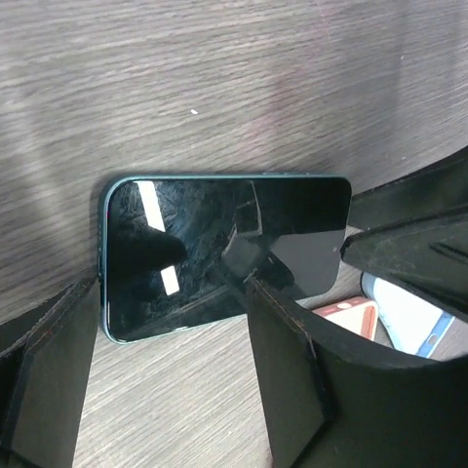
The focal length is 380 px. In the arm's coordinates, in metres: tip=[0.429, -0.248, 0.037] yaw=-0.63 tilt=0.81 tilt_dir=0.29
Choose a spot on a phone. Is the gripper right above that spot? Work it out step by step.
Phone: pixel (184, 239)
Where the gripper would land: (152, 271)
Offset right in the picture: about 0.016 m
Offset up in the picture: about 0.012 m
Picture right, in the arm's axes = (cos(yaw), sin(yaw)) = (cos(-0.63), sin(-0.63)) = (0.808, -0.589)
Picture up, in the arm's axes = (-sin(yaw), cos(yaw)) = (0.589, 0.808)
Move = offset right * picture right + offset up * picture up = 0.016 * (0.808, -0.589) + 0.012 * (0.589, 0.808) = (0.020, 0.000) m
Goal = tip + move = (0.429, -0.248) + (0.020, 0.000) = (0.449, -0.248) m
Length of the move = sqrt(0.020^2 + 0.000^2) = 0.02000 m
Lined up (within 0.02 m)? 0.02000 >= 0.02, so no
